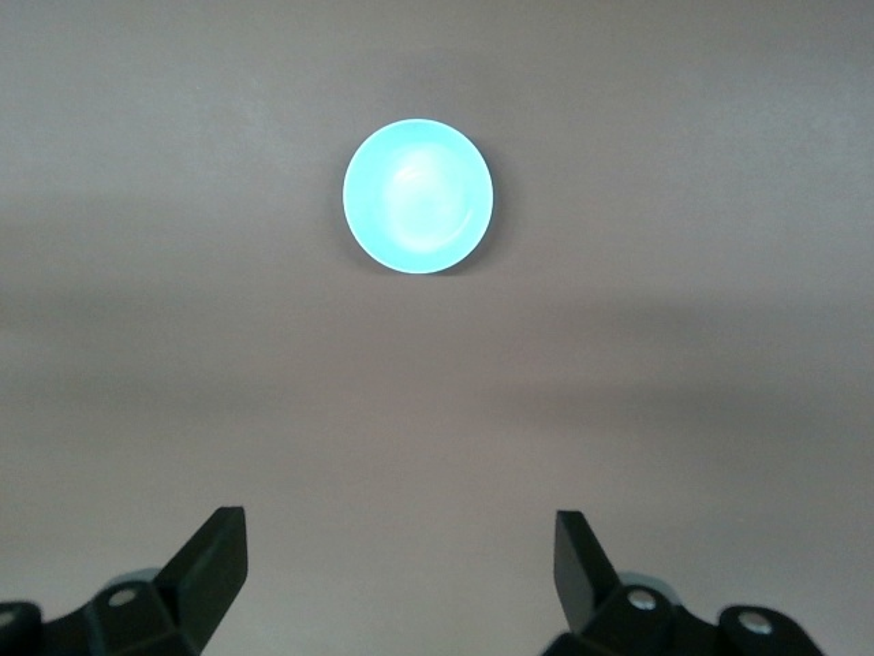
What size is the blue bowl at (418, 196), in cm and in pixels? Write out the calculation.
Physical size ≈ 12.2 cm
Edge pixels: (418, 119), (418, 274)
Size in the image = 274 - 119 = 155 px
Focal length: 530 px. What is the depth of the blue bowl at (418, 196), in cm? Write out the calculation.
Distance = focal length × physical size / size in the image = 530 × 12.2 / 155 = 41.7 cm
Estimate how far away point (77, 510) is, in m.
0.564
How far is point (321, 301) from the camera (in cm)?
49.1
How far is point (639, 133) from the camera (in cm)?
43.8
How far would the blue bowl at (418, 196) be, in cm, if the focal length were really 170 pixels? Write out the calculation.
Distance = focal length × physical size / size in the image = 170 × 12.2 / 155 = 13.4 cm
